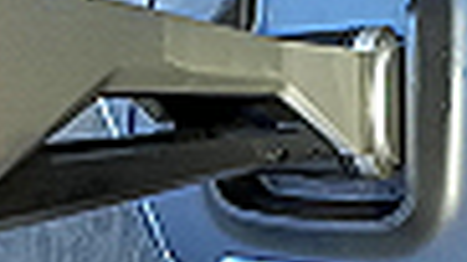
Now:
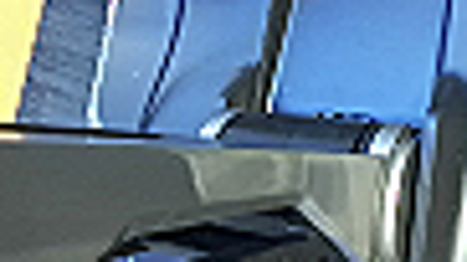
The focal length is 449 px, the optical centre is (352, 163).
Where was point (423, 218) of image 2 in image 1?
[414, 118]
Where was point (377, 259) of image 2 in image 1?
[371, 154]
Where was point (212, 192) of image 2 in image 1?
[190, 60]
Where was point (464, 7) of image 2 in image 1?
out of view
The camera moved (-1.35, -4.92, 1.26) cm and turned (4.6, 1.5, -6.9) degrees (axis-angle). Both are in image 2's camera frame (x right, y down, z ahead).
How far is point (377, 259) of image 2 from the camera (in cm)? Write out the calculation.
Same point in image 1: (371, 154)
Lens distortion: small
With the camera's turn undone = (371, 154) rotated by (-4.6, -1.5, 6.9) degrees = (358, 192)
Disparity in y = 192 - 259 = -67 px
Pixels from centre = 192 - 163 = 29 px
Depth = (focal length * move down - pixels from centre * move ahead) / disparity = (449 * (-4.92) - 29 * 1.26) / (-67) = (-2209.08 - 36.54) / (-67) = -2245.62 / (-67) = 33.5 cm
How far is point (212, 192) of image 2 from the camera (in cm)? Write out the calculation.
Same point in image 1: (190, 60)
Lens distortion: small
With the camera's turn undone = (190, 60) rotated by (-4.6, -1.5, 6.9) degrees = (191, 77)
Disparity in y = 77 - 192 = -115 px
Pixels from centre = 77 - 163 = -86 px
Depth = (focal length * move down - pixels from centre * move ahead) / disparity = (449 * (-4.92) - (-86) * 1.26) / (-115) = (-2209.08 - (-108.36)) / (-115) = -2100.72 / (-115) = 18.3 cm
